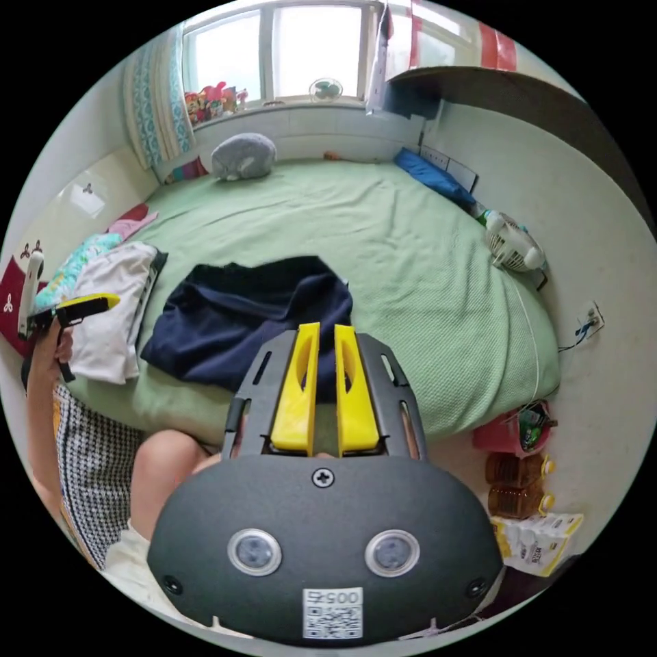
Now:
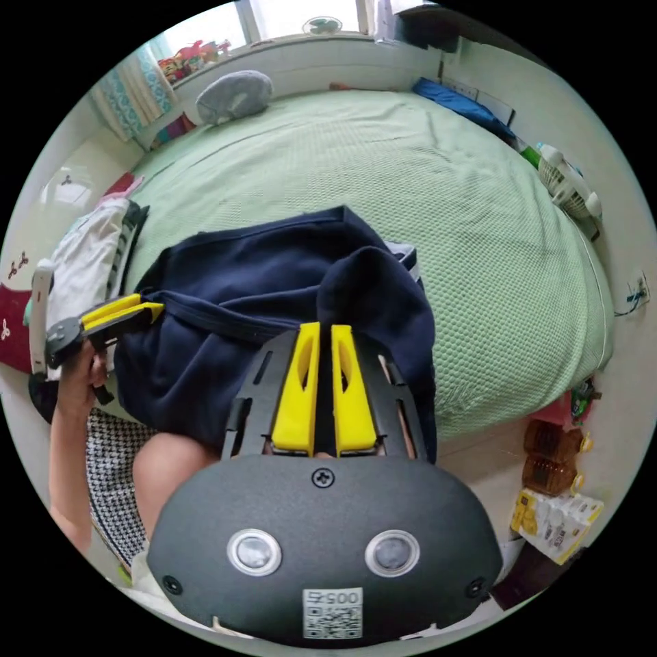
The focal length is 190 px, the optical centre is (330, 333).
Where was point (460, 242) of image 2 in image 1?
[381, 316]
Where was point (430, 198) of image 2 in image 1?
[367, 284]
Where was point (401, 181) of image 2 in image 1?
[350, 271]
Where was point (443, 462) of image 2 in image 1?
hidden
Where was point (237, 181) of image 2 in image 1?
[241, 255]
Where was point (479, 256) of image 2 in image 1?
[396, 324]
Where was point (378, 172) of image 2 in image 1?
[337, 264]
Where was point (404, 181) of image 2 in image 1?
[352, 271]
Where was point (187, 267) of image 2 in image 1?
[204, 317]
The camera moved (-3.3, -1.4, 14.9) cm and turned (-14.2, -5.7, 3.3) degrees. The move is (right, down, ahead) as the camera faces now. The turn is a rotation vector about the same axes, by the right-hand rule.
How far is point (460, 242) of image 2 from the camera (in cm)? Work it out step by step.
Match in image 1: (381, 316)
Lens distortion: too large to triangulate
Depth ≈ 20.0 cm
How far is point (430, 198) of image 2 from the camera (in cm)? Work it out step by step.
Match in image 1: (367, 284)
Lens distortion: too large to triangulate
Depth ≈ 21.6 cm
